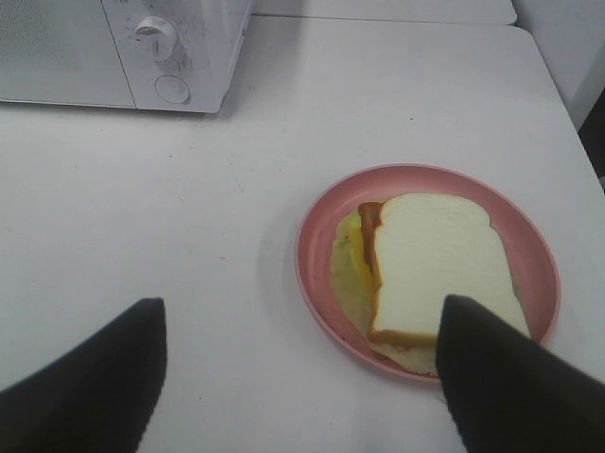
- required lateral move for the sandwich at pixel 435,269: right
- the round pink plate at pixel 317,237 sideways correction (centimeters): right 1.9
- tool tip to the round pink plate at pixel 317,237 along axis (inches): 11.2
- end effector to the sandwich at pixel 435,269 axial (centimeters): 21.4
